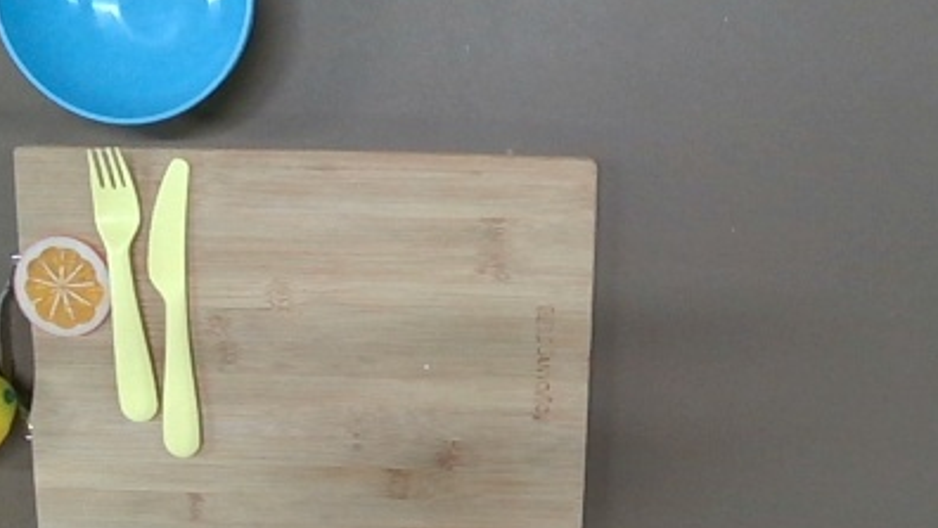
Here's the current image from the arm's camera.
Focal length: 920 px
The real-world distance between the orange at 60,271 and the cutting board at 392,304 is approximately 191 millimeters.
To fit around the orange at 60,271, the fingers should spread 53 millimeters.
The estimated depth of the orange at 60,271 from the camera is 522 millimeters.
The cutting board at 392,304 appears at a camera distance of 524 millimeters.
